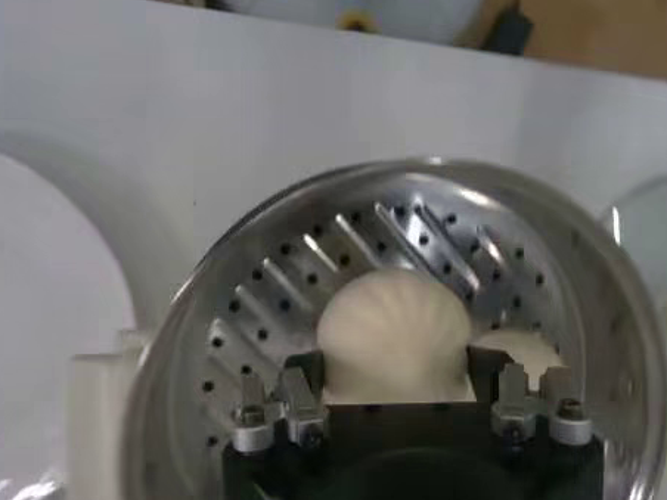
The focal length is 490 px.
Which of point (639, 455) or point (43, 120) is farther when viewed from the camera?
point (43, 120)

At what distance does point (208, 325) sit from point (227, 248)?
0.089 metres

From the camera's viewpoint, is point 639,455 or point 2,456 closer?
point 639,455

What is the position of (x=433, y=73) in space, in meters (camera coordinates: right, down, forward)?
(0.092, -0.162, 0.439)

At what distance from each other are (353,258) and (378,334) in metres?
0.090

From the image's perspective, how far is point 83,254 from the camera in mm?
409

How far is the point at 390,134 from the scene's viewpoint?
443 millimetres

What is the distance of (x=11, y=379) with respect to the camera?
0.432 metres

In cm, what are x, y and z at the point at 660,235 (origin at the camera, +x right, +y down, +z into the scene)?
(35.0, -1.6, 48.4)

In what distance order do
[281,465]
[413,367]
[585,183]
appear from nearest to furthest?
[281,465]
[413,367]
[585,183]

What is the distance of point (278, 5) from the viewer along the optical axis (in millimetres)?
777

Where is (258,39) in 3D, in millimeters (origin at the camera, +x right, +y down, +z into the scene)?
(-62, -179, 422)

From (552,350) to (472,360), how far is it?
11.5 centimetres

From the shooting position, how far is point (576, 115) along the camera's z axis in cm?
45.8

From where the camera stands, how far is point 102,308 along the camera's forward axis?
41.8 cm

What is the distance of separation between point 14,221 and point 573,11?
1288mm

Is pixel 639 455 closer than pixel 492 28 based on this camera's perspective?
Yes

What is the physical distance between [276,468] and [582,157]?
0.447 m

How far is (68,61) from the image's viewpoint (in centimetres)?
41.1

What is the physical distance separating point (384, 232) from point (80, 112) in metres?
0.279

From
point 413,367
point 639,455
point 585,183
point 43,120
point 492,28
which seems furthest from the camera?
point 492,28

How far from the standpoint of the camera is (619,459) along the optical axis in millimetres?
287

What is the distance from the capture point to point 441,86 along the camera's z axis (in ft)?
1.449
